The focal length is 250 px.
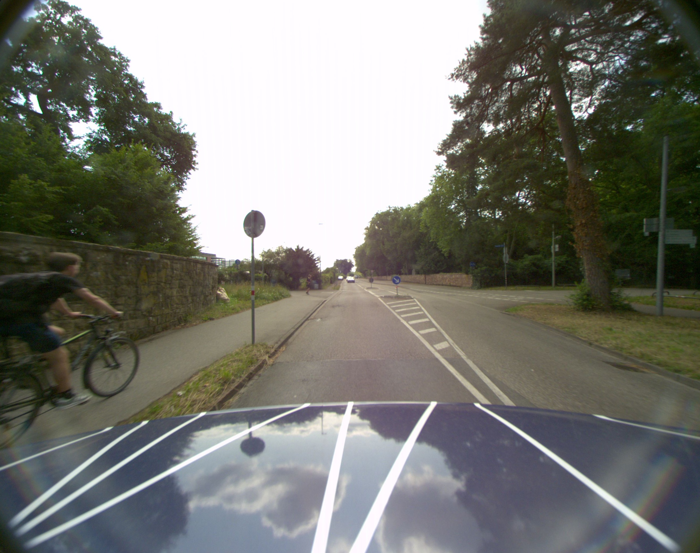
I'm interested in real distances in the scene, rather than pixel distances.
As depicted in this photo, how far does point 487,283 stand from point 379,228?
53539mm

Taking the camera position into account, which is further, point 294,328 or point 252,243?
point 294,328

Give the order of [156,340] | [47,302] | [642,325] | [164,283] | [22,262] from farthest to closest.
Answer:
[642,325] > [164,283] > [156,340] > [22,262] > [47,302]

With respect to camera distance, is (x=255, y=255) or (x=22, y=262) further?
(x=255, y=255)

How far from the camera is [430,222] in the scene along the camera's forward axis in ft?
107

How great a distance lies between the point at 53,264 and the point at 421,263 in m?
41.9

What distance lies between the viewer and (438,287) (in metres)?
33.0

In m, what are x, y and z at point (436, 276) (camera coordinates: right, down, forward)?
(12.52, -0.33, 35.99)

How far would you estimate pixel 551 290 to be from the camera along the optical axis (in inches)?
829

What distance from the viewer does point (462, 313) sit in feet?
36.9

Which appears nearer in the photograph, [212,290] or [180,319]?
[180,319]

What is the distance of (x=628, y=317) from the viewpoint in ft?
29.9

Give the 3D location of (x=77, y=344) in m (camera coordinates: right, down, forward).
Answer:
(-3.03, 0.72, 2.71)

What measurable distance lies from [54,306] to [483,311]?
554 inches

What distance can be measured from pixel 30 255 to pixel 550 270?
3126 centimetres

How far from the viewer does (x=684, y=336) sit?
21.6 feet

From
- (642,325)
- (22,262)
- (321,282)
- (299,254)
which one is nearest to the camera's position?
(22,262)

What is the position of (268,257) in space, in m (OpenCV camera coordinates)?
(-9.05, -2.41, 26.75)

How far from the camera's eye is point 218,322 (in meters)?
8.38

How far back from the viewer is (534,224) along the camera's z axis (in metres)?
14.1

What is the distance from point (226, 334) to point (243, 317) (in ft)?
9.02

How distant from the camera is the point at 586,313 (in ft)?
33.2

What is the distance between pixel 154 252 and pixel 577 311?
19.2m
